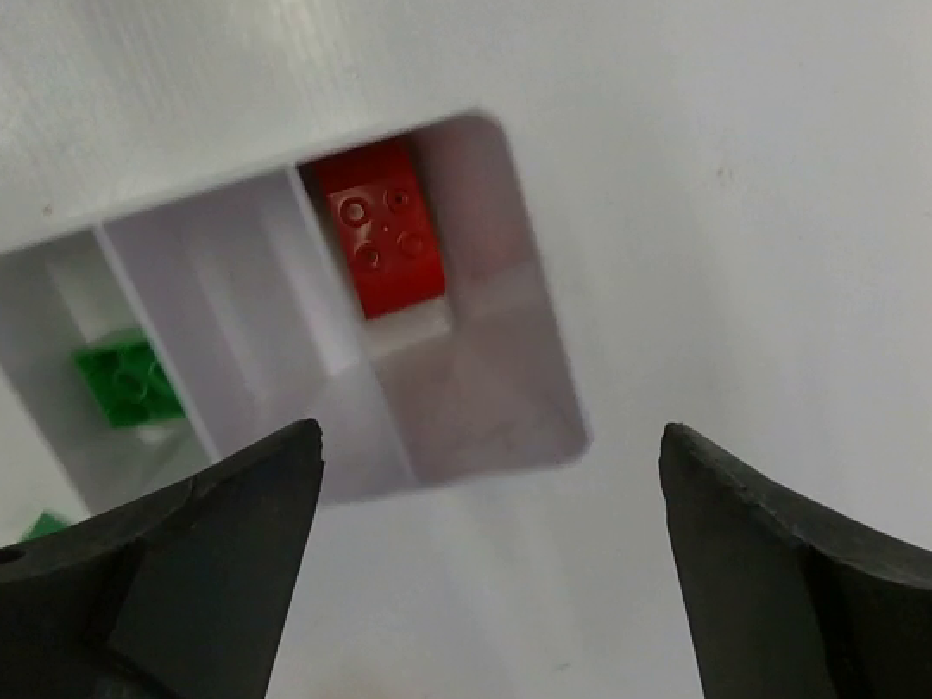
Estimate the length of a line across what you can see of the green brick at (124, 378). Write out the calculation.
Real size ~ 3.1 cm
Edge pixels: (107, 344), (148, 423)
Size in pixels = sqrt((148 - 107)**2 + (423 - 344)**2) = 89 px
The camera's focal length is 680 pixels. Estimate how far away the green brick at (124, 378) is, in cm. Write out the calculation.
Distance = focal length * real size / size in pixels = 680 * 3.1 / 89 = 23.7 cm
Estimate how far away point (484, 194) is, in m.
0.182
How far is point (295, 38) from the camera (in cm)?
24.7
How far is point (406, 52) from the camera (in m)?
0.260
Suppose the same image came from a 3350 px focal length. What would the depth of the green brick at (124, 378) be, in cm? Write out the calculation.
Distance = focal length * real size / size in pixels = 3350 * 3.1 / 89 = 116.7 cm
